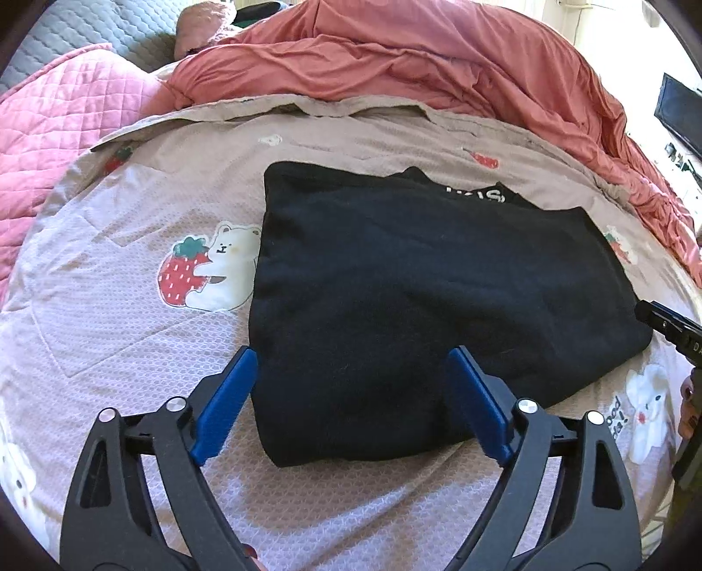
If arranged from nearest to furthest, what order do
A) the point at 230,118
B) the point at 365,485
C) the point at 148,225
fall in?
the point at 365,485
the point at 148,225
the point at 230,118

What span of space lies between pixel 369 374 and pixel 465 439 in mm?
63

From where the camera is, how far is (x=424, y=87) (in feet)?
1.493

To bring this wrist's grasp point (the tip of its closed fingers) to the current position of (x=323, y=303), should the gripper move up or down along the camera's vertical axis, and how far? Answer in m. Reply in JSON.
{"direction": "up", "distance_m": 0.023}

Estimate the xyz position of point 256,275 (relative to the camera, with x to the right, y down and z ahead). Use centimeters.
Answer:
(-5.7, -0.3, 15.8)

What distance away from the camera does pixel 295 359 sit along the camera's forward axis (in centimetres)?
11.9

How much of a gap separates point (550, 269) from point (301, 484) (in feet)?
0.785

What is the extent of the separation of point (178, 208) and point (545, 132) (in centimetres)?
70.8

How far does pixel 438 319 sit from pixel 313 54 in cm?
52.1

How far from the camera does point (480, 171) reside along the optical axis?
0.323 metres

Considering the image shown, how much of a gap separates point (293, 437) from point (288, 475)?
0.028m

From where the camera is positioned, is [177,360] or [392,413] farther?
[177,360]

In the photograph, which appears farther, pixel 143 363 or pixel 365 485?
pixel 143 363

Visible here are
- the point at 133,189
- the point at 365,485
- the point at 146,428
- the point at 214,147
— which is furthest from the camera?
the point at 214,147

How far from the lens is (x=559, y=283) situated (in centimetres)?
17.4

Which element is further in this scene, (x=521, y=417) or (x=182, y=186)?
(x=182, y=186)

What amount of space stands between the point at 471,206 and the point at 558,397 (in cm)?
18.1

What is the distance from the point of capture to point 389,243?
0.559 ft

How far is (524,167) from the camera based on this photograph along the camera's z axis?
0.375 m

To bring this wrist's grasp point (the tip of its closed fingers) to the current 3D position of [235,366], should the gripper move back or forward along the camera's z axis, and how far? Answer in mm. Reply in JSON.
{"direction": "back", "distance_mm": 37}

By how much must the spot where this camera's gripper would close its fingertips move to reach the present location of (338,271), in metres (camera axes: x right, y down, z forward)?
(-0.007, -0.040, 0.020)

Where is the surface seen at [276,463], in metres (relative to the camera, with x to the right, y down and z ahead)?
(-0.031, 0.077, 0.092)

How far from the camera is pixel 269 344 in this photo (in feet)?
0.413

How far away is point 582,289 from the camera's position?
0.572ft

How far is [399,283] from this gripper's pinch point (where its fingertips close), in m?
0.046

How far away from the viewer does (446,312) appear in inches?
5.38

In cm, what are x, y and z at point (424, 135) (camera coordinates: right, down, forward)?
(11.5, -22.5, 36.6)
